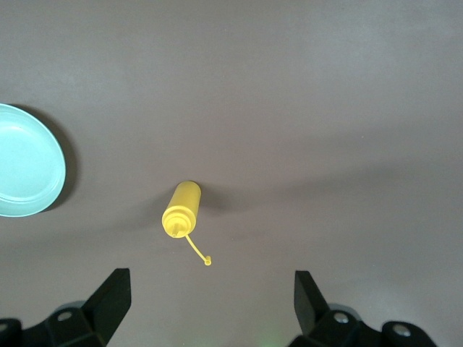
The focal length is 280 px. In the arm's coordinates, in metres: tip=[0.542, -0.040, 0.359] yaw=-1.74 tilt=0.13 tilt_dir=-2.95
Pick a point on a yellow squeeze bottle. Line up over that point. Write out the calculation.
Yellow squeeze bottle: pixel (179, 217)
Spot straight below the gripper: (216, 161)
Gap right in the image ≈ -0.054 m
Gap up in the image ≈ -0.055 m
Image right, in the arm's axes = (cos(yaw), sin(yaw)) = (cos(-1.74), sin(-1.74)) = (-0.168, -0.986)
Image up, in the arm's axes = (-sin(yaw), cos(yaw)) = (0.986, -0.168)
Move = gap right × image right + gap up × image up = -0.054 × (-0.168, -0.986) + (-0.055) × (0.986, -0.168) = (-0.045, 0.062) m
Goal = tip + move = (0.542, -0.040) + (-0.045, 0.062) = (0.497, 0.022) m
Distance to move = √((-0.045)² + 0.062²) = 0.077 m
Lined up before the move (within 0.02 m)? 0.077 ≥ 0.02, so no
